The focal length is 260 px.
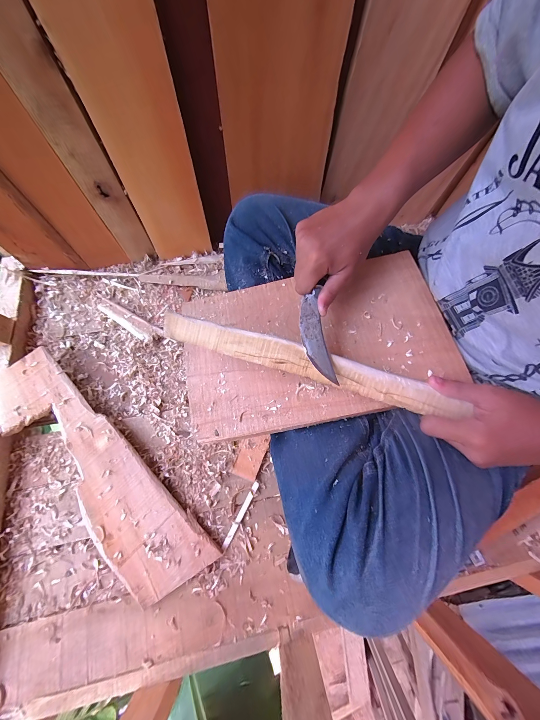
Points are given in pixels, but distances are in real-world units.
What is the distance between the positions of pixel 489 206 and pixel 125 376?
1.896ft

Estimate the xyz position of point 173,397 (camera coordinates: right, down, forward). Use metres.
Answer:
(-0.182, 0.071, 0.491)

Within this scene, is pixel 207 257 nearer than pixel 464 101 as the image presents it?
No

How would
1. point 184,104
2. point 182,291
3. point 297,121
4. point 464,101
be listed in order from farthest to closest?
point 182,291, point 297,121, point 184,104, point 464,101

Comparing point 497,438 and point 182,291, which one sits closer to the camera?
point 497,438

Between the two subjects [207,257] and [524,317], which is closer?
[524,317]

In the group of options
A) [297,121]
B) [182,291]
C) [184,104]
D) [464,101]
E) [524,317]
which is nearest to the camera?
[524,317]

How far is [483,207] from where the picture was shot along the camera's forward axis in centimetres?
26.2

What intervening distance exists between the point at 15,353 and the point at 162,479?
1.191 ft

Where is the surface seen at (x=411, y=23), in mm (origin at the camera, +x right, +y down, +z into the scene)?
(173, -413, 321)

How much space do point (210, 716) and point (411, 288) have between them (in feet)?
3.566

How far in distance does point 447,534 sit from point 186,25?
1.993ft

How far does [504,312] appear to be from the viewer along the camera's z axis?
0.794ft

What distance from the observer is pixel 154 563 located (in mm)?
387

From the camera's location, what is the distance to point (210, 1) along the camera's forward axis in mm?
277

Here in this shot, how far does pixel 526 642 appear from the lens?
3.336 ft

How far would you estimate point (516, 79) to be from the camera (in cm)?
23.7

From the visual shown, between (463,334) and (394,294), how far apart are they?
0.303 feet

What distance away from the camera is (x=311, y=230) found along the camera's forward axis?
0.287 metres

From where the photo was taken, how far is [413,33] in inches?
13.00

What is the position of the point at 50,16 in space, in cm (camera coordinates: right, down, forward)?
(-20.5, -32.1, 24.4)

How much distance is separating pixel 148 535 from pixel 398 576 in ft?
1.164

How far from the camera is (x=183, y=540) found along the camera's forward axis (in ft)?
1.312
